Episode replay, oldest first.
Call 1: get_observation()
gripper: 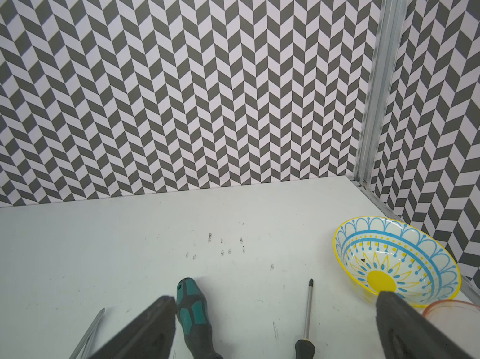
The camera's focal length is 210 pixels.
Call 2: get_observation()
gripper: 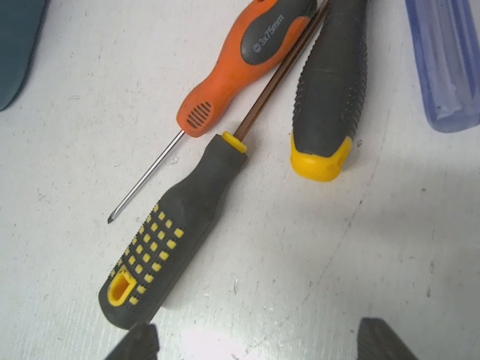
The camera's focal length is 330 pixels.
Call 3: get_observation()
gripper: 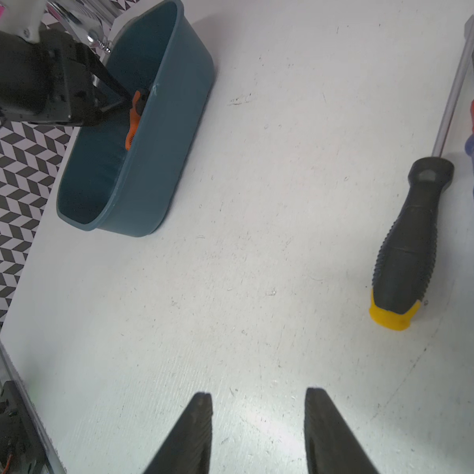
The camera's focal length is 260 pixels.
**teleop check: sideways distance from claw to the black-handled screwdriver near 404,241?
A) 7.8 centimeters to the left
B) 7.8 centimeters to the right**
B

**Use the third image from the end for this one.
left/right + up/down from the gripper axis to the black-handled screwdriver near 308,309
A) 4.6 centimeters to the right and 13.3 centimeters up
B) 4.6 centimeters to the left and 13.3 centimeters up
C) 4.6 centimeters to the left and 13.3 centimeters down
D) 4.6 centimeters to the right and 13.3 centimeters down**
D

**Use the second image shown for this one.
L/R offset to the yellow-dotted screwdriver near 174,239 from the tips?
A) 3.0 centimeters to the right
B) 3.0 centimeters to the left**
B

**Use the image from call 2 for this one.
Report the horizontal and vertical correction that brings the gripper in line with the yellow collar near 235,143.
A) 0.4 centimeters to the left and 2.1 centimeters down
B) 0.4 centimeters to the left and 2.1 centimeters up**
B

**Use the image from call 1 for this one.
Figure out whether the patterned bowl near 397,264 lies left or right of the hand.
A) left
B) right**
B

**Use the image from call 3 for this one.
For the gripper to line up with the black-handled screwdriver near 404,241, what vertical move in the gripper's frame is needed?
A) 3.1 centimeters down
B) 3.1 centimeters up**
B

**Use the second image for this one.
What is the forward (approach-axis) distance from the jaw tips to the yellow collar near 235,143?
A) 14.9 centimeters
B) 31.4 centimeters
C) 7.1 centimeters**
C

